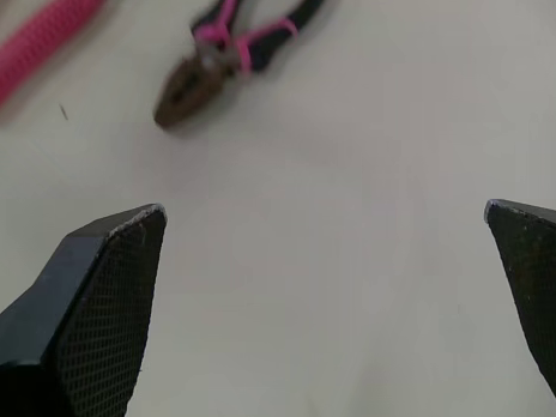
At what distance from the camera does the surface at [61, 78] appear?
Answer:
238 millimetres
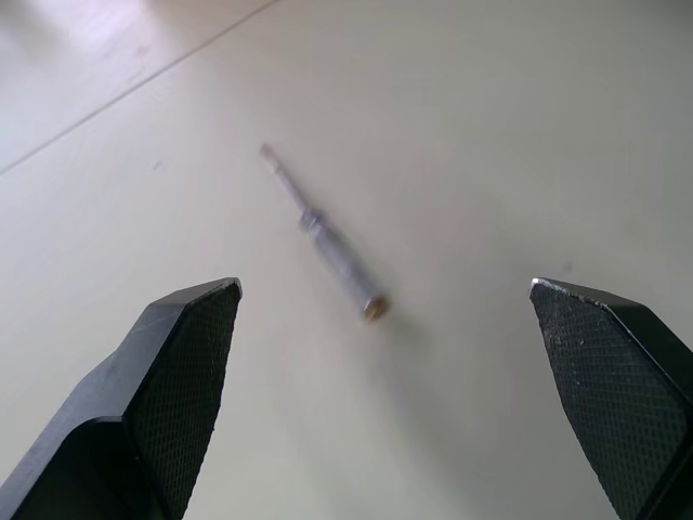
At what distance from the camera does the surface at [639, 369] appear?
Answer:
65 millimetres
